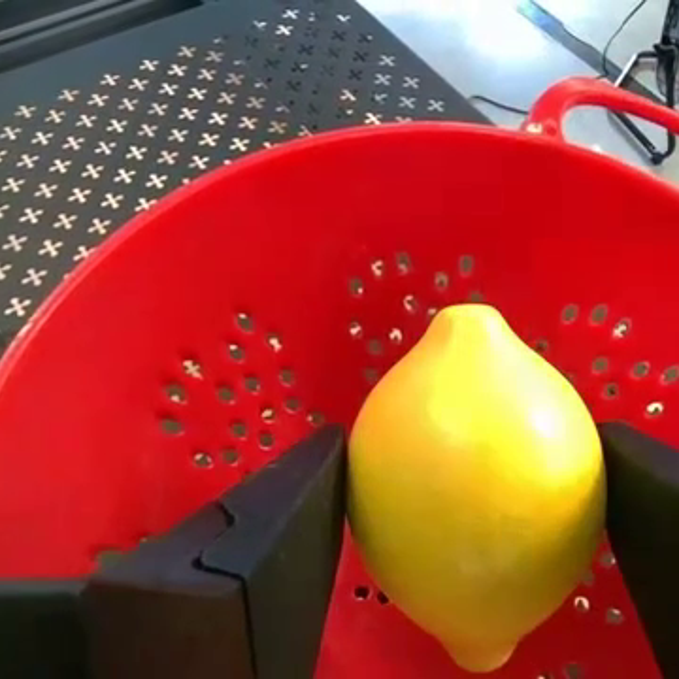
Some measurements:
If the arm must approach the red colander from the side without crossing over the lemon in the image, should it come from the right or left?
Left

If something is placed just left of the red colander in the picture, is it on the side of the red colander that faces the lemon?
No

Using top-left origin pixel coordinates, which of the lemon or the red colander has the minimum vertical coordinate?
The red colander

